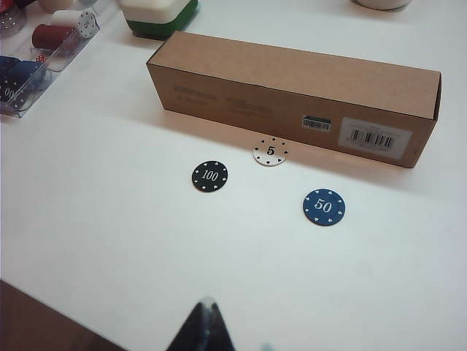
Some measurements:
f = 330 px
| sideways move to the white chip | right 0.040 m |
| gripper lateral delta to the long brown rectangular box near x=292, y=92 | right 0.055 m |
